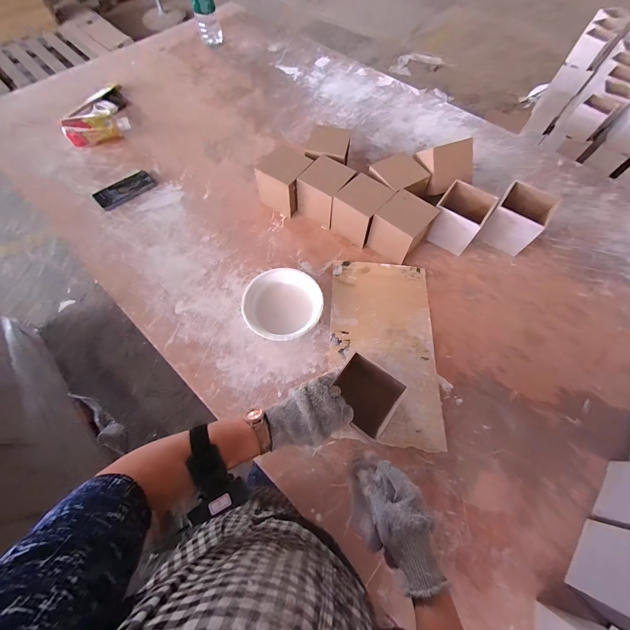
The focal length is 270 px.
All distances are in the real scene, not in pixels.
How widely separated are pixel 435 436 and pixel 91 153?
4.038 feet

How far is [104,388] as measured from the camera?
1.303 metres

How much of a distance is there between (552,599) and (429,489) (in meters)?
0.210

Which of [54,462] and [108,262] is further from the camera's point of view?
[54,462]

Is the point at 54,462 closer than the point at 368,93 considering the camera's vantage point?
Yes

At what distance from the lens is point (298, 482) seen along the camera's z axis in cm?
48.7

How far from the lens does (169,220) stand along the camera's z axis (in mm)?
737

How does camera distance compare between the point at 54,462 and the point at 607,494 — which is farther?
the point at 54,462

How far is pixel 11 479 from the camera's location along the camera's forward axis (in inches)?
28.73

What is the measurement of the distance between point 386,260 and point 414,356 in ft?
0.864

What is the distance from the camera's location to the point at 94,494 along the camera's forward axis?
25.9 cm

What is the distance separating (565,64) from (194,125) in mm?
1974

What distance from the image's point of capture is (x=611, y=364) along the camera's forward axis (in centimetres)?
58.1

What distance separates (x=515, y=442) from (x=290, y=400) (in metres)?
0.457

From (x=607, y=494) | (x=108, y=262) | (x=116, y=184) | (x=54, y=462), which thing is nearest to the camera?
(x=607, y=494)

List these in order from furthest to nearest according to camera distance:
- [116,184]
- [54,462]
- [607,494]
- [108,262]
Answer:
[54,462], [116,184], [108,262], [607,494]

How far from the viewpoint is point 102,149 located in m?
0.857

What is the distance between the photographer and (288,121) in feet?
3.078

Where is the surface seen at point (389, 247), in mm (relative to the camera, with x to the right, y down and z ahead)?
(183, -167, 669)

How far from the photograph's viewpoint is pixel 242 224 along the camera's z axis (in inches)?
29.10

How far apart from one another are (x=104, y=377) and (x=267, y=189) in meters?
1.261

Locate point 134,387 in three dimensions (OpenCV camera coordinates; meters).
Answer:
(-0.892, 0.356, 1.338)

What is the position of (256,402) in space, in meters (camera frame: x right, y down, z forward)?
(-0.118, 0.177, 0.549)
